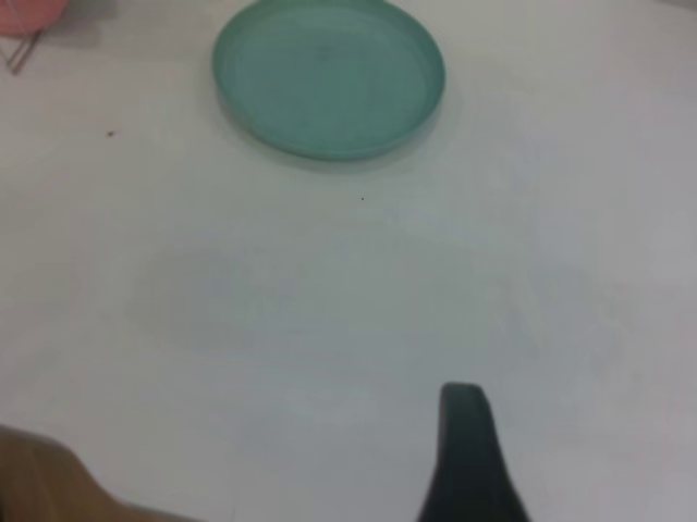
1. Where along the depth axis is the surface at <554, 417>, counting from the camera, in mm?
Approximately 450 millimetres
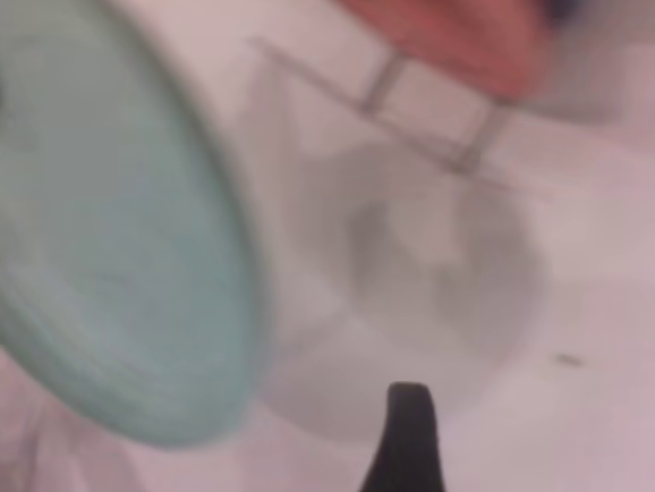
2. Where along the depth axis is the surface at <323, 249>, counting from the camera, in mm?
Approximately 396 millimetres
